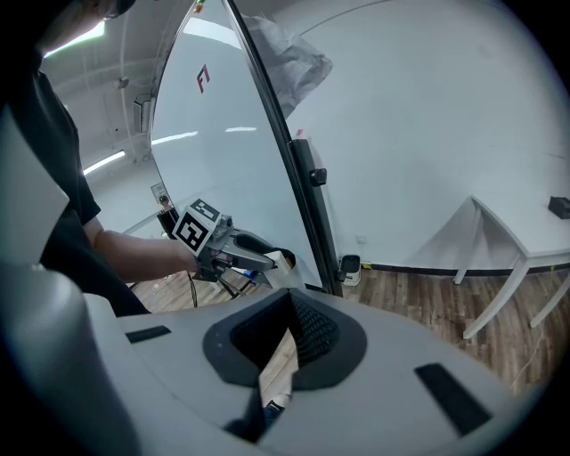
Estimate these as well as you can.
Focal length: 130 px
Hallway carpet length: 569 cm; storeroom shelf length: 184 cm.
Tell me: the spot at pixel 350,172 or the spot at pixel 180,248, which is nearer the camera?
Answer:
The spot at pixel 180,248 is the nearer one.
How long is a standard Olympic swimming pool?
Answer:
50 metres
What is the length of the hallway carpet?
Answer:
569 cm
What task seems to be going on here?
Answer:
Someone seems to be using gripper devices to handle a small pale object beside a whiteboard.
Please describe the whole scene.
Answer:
This is a wide, fisheye view of a bright room with white walls and a wood-look floor. A person in dark clothing on the left holds a gripper with black-and-white square markers in front of a large whiteboard. A white table stands on the right.
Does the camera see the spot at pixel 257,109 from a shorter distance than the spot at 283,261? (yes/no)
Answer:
Yes.
